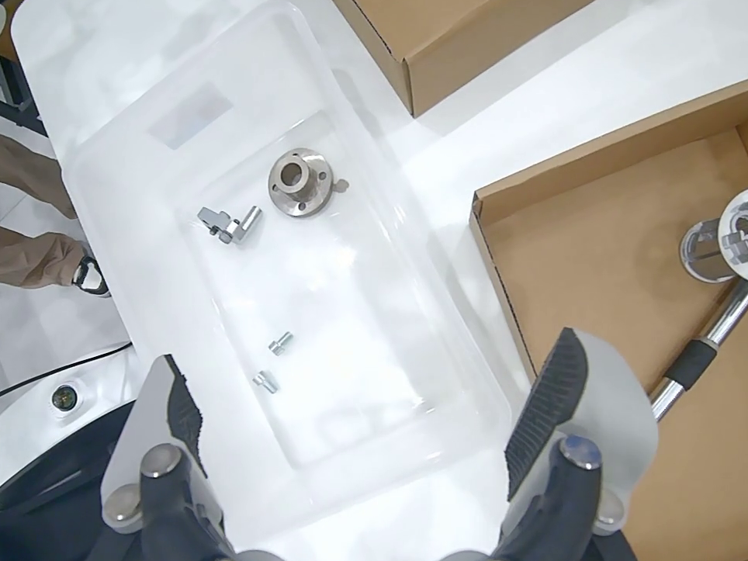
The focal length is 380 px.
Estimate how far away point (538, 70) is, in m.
0.28
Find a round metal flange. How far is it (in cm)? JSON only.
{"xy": [302, 181], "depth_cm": 30.2}
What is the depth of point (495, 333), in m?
0.29
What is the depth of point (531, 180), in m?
0.23
